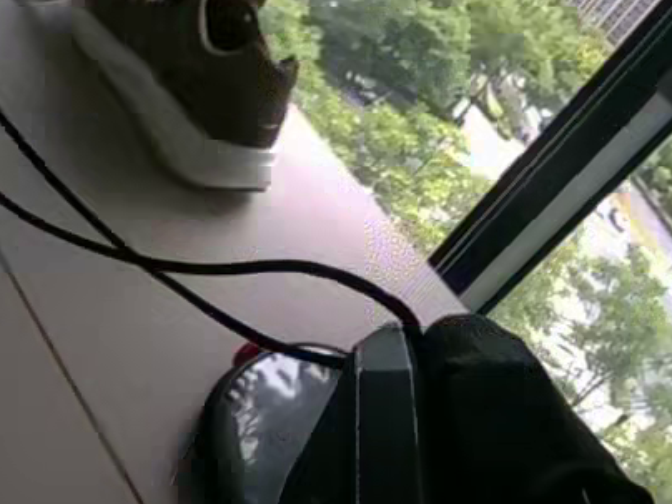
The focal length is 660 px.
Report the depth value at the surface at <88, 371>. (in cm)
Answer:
29.6
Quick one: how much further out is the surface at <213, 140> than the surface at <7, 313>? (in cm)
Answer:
17.0
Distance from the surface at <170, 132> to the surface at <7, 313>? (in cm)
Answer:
19.8
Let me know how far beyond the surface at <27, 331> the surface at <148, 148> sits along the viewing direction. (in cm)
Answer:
16.4
